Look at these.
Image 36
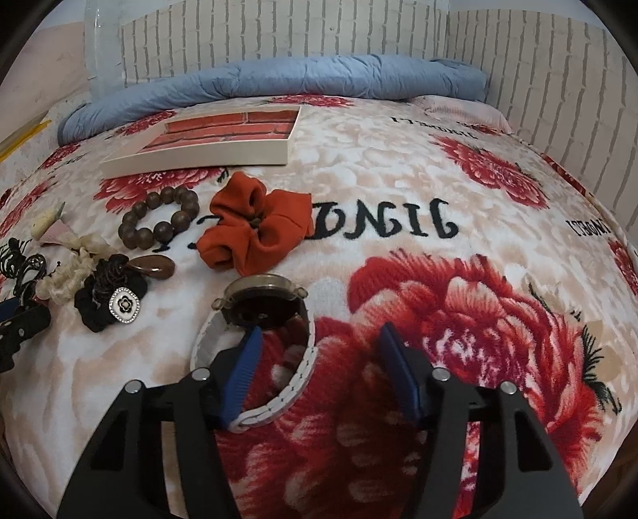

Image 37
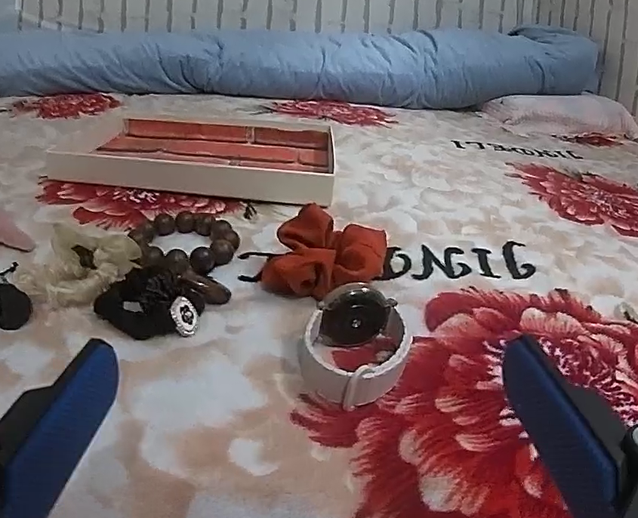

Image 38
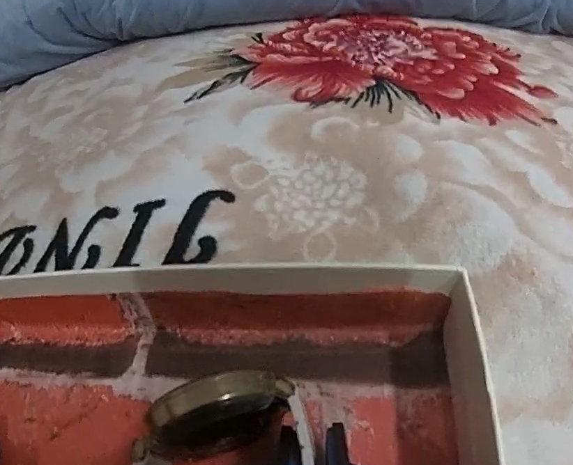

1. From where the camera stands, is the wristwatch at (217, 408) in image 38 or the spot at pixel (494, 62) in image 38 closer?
the wristwatch at (217, 408) in image 38
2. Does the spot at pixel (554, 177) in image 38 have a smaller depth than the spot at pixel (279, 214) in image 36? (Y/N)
N
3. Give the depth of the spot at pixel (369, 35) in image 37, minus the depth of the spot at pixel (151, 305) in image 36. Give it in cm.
98.9 centimetres
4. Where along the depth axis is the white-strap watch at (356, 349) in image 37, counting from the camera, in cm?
26.5 centimetres
